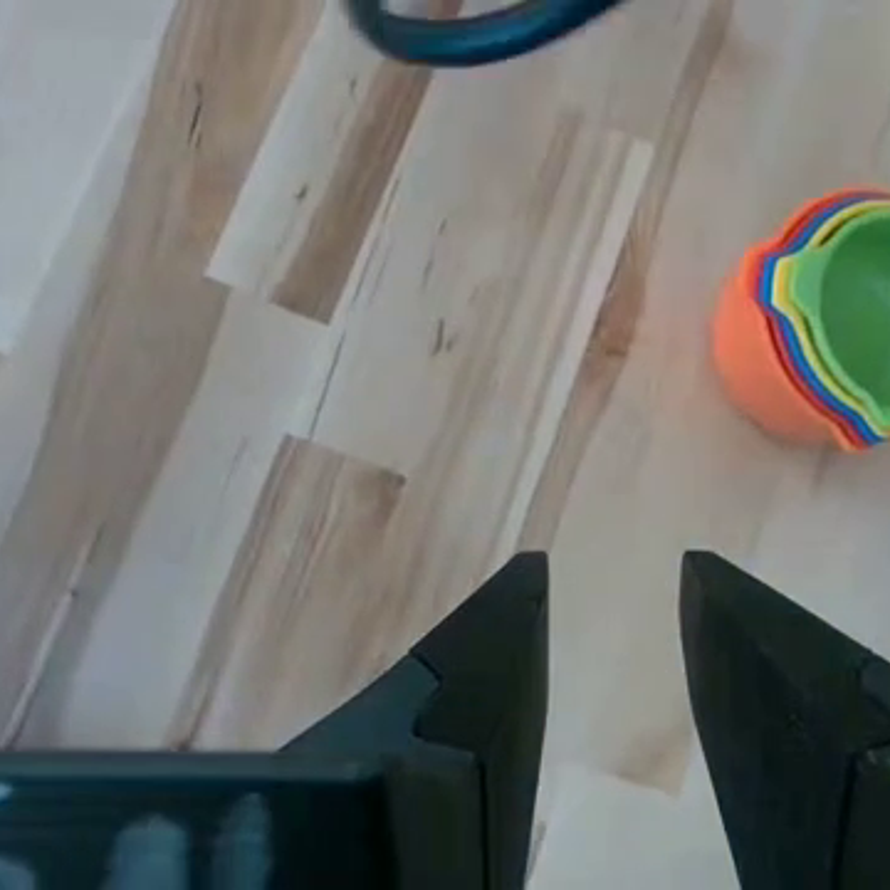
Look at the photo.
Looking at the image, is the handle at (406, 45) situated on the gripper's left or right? left
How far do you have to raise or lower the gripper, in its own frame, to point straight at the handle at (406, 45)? Up 96 millimetres.
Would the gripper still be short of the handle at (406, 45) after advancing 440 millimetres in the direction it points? No.
